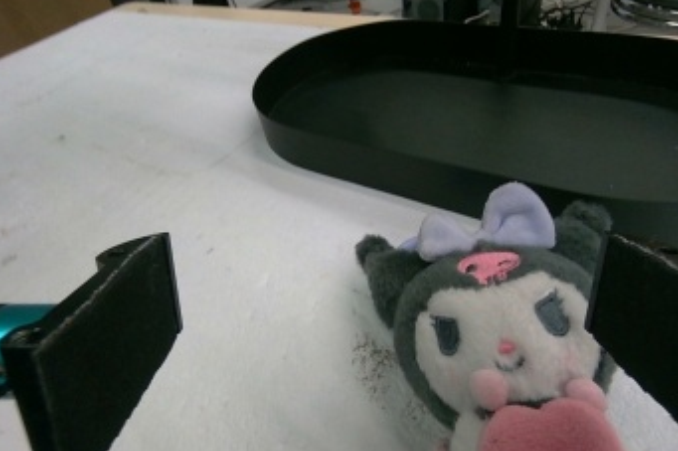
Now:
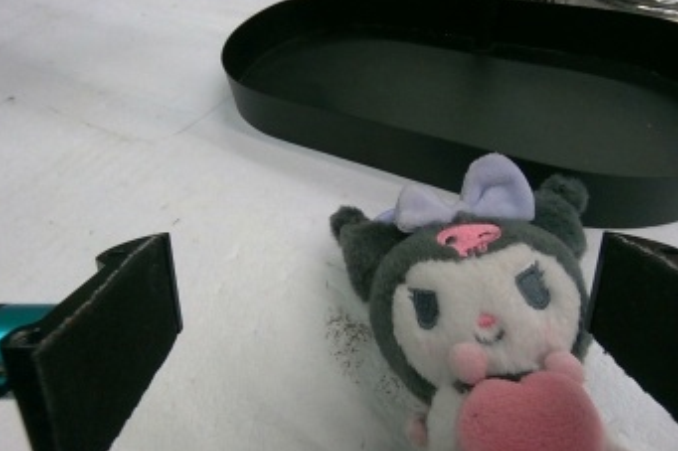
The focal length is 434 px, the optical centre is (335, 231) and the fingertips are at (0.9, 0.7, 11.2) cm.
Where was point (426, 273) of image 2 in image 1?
[447, 300]
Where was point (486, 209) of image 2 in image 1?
[506, 237]
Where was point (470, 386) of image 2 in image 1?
[491, 412]
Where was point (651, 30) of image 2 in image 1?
[674, 54]
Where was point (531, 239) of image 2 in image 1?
[550, 267]
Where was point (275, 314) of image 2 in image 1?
[304, 340]
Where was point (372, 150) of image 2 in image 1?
[397, 178]
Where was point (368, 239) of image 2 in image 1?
[392, 267]
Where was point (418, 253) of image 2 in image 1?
[439, 281]
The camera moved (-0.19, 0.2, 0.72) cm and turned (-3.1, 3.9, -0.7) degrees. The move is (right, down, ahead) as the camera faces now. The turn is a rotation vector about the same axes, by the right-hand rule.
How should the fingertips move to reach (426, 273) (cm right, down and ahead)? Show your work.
Same point in image 1: (447, 300)
Lens distortion: small
Without the rotation = (447, 300) rotated by (3.1, -3.9, 0.7) degrees = (415, 276)
Shift in x = 415 − 426 = -11 px
Pixels from centre = 415 − 335 = 80 px
Depth = (focal length × move right − pixels from centre × move ahead) ÷ shift = (434 × (-0.19) − 80 × 0.72) ÷ (-11) = (-82.46 − 57.6) ÷ (-11) = -140.06 ÷ (-11) = 12.7 cm
Right of the camera = (x − centre x) × depth ÷ focal length = (426 − 335) × 12.7 ÷ 434 = 2.7 cm
Down from the camera = (y − centre y) × depth ÷ focal length = (273 − 231) × 12.7 ÷ 434 = 1.2 cm
From the fingertips = (right, down, depth) − fingertips = (2.7, 1.2, 12.7) − (0.9, 0.7, 11.2) = (1.8, 0.5, 1.5) cm
Between the fingers? maybe
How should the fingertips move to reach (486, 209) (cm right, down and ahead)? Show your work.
Same point in image 1: (506, 237)
Lens distortion: small
Without the rotation = (506, 237) rotated by (3.1, -3.9, 0.7) degrees = (473, 216)
Shift in x = 473 − 486 = -13 px
Pixels from centre = 473 − 335 = 138 px
Depth = (focal length × move right − pixels from centre × move ahead) ÷ shift = (434 × (-0.19) − 138 × 0.72) ÷ (-13) = (-82.46 − 99.36) ÷ (-13) = -181.82 ÷ (-13) = 14.0 cm
Right of the camera = (x − centre x) × depth ÷ focal length = (486 − 335) × 14.0 ÷ 434 = 4.9 cm
Down from the camera = (y − centre y) × depth ÷ focal length = (209 − 231) × 14.0 ÷ 434 = -0.7 cm
From the fingertips = (right, down, depth) − fingertips = (4.9, -0.7, 14.0) − (0.9, 0.7, 11.2) = (4.0, -1.4, 2.8) cm
Between the fingers? no
